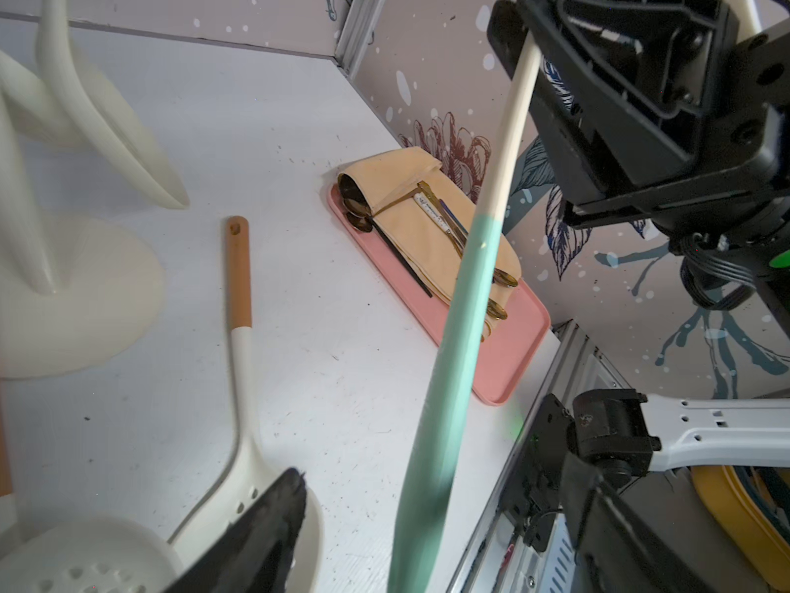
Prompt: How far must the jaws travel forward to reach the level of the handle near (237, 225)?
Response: I'd say 28.6 centimeters.

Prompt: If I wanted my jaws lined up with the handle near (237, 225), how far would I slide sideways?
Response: Best guess: 21.1 centimeters left.

